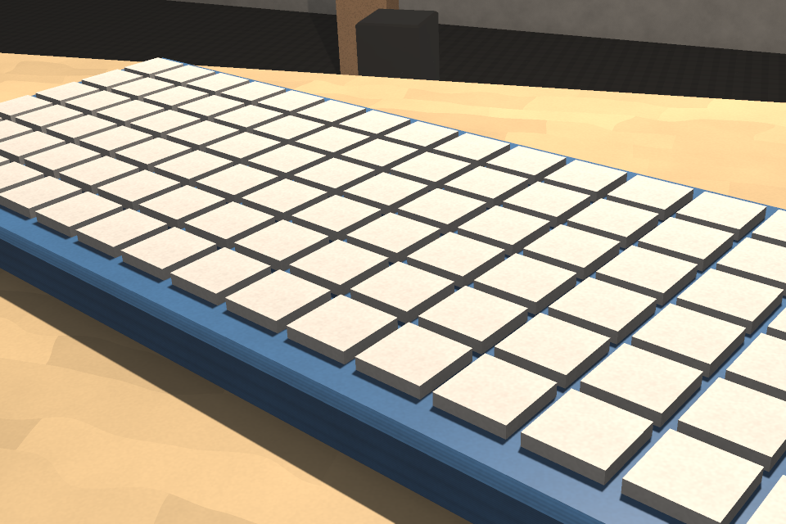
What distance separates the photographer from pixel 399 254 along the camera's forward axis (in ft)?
0.736

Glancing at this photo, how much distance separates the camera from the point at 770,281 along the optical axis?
0.675ft

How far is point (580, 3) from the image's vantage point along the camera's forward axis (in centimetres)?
271.3

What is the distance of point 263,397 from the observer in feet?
0.638

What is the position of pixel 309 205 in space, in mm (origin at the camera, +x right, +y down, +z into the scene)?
(-22, -15, 252)

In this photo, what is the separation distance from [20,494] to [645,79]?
2.346 m

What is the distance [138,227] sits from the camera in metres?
0.241

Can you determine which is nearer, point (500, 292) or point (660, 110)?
point (500, 292)

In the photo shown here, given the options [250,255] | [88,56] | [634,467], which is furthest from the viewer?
[88,56]

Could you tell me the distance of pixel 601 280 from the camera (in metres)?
0.211

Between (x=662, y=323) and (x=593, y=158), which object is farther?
(x=593, y=158)

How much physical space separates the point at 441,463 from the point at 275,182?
0.124 m

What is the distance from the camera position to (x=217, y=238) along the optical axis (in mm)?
236

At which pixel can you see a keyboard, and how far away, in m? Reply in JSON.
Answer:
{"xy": [419, 292], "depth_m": 0.206}

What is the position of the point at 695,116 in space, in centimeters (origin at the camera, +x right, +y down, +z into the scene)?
(10.8, -5.2, 34.7)

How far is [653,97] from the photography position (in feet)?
1.205

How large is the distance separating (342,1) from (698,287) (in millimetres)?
2249

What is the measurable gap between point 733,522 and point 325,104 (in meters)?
0.212
